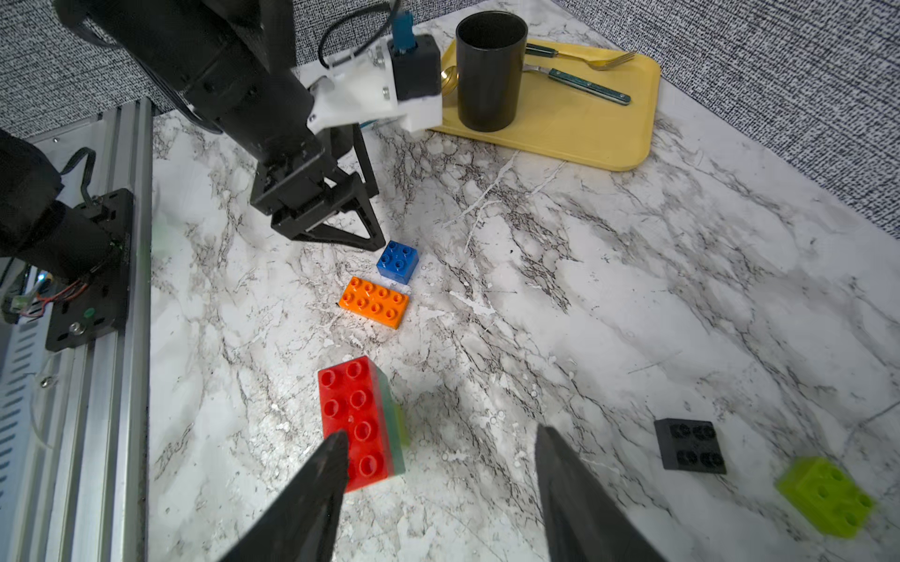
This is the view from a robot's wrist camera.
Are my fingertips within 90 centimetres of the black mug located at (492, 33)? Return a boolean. True
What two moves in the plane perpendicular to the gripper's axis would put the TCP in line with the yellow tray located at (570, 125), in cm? 17.0 centimetres right / 6.4 centimetres up.
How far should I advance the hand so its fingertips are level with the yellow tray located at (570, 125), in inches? 15.5 inches.
